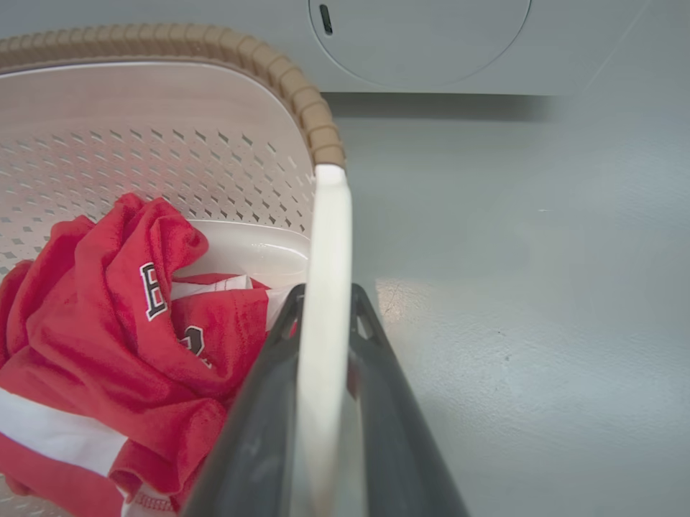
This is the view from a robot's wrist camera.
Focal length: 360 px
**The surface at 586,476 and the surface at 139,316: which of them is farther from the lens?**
I'd go with the surface at 586,476.

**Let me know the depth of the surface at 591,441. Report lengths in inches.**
I'd estimate 8.1 inches.

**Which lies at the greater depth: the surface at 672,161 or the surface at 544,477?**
The surface at 672,161.

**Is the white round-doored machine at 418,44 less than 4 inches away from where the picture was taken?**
no

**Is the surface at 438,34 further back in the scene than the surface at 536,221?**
no

